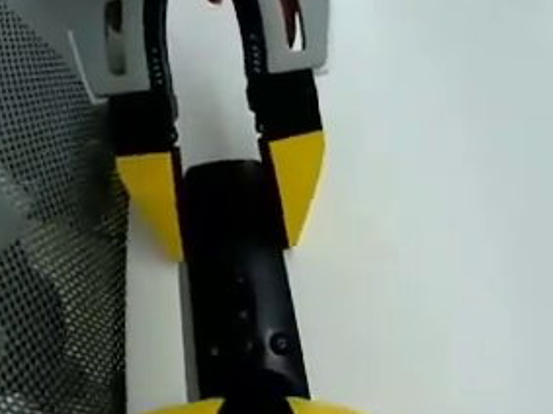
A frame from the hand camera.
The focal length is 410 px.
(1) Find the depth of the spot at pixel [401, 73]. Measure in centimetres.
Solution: 24.4 centimetres
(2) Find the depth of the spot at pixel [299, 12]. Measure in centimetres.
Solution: 12.8 centimetres
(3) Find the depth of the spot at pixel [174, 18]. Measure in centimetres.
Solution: 29.2 centimetres
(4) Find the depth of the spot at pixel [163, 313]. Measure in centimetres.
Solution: 16.2 centimetres
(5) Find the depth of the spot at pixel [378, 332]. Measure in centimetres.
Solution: 15.6 centimetres
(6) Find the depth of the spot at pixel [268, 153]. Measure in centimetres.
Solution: 15.1 centimetres
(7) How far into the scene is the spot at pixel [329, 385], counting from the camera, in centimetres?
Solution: 14.5 centimetres
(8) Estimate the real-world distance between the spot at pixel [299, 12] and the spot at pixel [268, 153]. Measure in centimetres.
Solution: 5.3 centimetres
